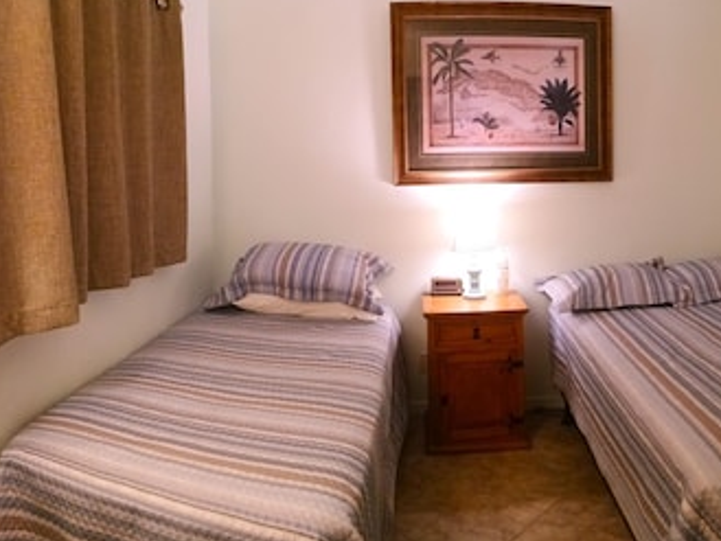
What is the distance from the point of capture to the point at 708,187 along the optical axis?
9.96 feet

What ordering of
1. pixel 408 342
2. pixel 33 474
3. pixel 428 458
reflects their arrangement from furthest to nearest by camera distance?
pixel 408 342 > pixel 428 458 > pixel 33 474

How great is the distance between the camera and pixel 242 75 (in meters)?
3.15

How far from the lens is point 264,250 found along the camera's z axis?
3.01 metres

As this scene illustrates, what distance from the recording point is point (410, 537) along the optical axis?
7.07 feet

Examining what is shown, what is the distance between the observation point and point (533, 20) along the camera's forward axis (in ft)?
9.61

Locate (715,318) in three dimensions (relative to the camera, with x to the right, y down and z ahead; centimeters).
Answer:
(148, 20, 244)

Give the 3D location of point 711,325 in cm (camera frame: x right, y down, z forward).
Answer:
(141, 22, 236)

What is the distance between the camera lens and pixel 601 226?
3.06 metres

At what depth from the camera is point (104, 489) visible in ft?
4.76

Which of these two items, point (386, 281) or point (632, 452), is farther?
point (386, 281)

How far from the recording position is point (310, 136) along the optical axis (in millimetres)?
3133

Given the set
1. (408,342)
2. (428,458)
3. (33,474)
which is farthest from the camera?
(408,342)

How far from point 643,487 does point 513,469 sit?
949mm

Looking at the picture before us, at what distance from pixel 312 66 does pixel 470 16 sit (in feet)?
2.54

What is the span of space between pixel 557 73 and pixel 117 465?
2.46 m

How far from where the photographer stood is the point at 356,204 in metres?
3.14

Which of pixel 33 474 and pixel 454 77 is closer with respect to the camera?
pixel 33 474

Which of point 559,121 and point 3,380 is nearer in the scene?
point 3,380

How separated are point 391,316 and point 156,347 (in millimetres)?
947

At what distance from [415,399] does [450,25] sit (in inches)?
72.1

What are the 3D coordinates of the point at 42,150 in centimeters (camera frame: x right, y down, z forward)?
(-74, -29, 172)

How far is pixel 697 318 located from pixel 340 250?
1590mm
